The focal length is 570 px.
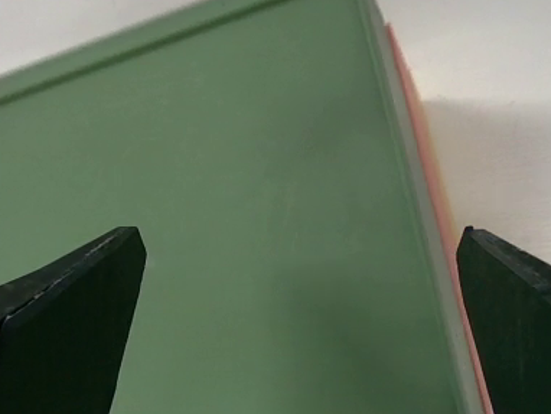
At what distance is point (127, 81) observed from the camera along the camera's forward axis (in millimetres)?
219

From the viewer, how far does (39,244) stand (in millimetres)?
228

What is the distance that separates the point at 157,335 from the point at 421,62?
279 millimetres

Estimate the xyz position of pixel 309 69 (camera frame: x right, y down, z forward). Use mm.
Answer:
(12, -47, 192)

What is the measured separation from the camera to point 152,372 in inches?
8.15

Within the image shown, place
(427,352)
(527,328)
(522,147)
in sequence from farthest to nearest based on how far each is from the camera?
(522,147)
(427,352)
(527,328)

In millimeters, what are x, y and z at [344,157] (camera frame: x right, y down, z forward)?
(23, -16, 186)

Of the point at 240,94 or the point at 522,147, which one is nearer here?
the point at 240,94

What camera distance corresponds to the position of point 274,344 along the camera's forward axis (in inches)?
7.52

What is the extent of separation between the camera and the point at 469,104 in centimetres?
38.1

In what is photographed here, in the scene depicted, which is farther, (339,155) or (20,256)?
(20,256)

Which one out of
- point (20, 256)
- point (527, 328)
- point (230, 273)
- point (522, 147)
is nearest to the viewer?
point (527, 328)

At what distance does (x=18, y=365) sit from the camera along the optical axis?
3.56 inches

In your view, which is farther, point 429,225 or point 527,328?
point 429,225

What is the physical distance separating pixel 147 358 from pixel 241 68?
10.9 cm

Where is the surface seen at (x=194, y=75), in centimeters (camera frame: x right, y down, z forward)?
(-3.0, -4.9, 20.8)

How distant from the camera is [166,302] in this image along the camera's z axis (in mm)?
207

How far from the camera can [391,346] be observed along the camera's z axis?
17.7 cm

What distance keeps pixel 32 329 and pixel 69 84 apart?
0.16 m

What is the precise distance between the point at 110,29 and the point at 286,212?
364mm

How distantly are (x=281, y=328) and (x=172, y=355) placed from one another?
4.2 cm

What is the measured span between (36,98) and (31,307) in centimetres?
16.3

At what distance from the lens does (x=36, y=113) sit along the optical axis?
23.3cm
